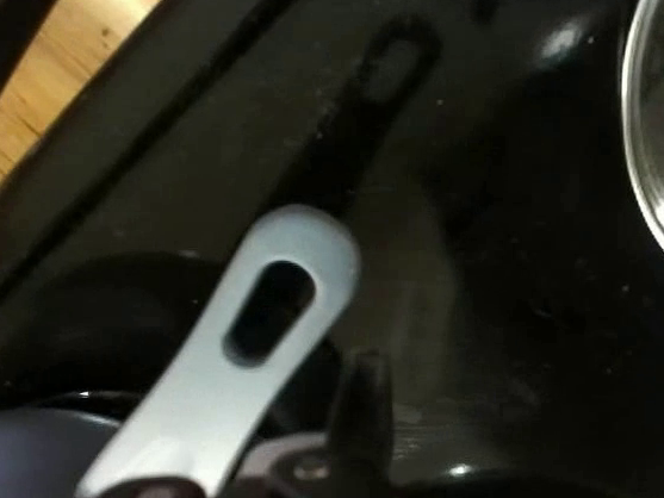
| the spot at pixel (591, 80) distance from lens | 0.27 m |
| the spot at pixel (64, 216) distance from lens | 0.34 m |
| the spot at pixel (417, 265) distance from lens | 0.32 m |
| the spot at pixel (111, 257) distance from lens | 0.34 m |
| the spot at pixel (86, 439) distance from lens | 0.34 m |
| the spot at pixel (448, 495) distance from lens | 0.37 m |
